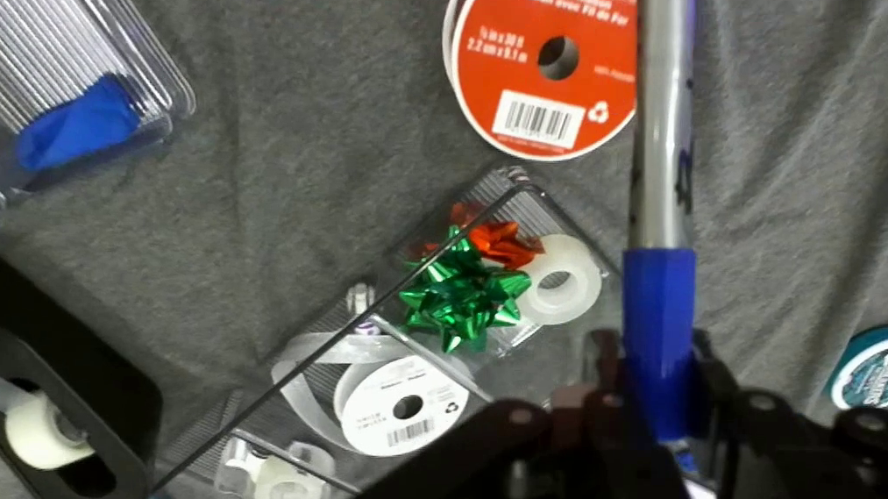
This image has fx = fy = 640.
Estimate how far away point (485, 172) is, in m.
0.341
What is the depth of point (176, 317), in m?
0.363
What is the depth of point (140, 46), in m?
0.278
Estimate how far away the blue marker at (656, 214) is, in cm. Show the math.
Physical span ~ 1.4 cm
Edge pixels: (630, 214), (691, 214)
Apparent span = 691 - 630 = 61 px
Distance = focal length * physical span / apparent span = 640 * 1.4 / 61 = 14.7 cm
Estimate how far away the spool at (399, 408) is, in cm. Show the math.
Physical span ~ 7.5 cm
Edge pixels: (354, 448), (442, 373)
Apparent span = sqrt((442 - 354)**2 + (448 - 373)**2) = 116 px
Distance = focal length * physical span / apparent span = 640 * 7.5 / 116 = 41.4 cm
